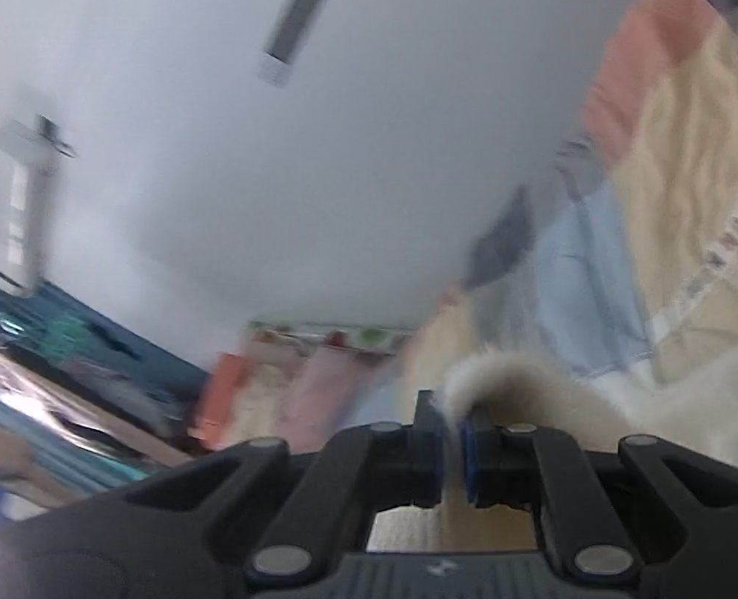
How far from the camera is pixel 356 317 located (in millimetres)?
2267

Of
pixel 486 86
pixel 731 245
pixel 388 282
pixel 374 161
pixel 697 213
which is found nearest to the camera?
pixel 731 245

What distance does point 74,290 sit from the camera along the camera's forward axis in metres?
2.485

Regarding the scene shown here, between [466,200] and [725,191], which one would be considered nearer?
[725,191]

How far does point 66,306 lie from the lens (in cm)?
248.6

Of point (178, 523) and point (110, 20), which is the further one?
point (110, 20)

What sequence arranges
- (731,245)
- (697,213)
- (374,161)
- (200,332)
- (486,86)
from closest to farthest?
(731,245) → (697,213) → (486,86) → (374,161) → (200,332)

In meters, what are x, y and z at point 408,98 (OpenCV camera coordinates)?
(0.116, -0.629, 1.641)

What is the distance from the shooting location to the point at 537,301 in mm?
617

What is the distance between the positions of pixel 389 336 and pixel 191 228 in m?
0.912

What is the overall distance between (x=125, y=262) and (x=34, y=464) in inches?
39.82

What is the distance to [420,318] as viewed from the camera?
221.0 centimetres

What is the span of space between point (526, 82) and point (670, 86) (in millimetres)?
1183

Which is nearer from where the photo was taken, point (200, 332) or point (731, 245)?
point (731, 245)

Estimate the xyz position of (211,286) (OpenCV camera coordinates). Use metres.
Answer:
(-0.679, -0.050, 2.293)

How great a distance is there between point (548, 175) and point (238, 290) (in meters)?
1.771

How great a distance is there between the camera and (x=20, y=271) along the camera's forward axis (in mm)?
2223

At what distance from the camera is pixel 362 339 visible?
7.352 feet

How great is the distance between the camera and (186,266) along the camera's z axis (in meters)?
2.245

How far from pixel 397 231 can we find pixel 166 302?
1.153 meters

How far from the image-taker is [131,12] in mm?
1571

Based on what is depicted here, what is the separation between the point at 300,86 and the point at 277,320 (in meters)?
1.052

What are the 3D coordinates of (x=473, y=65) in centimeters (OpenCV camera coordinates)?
(30.3, -71.0, 153.6)
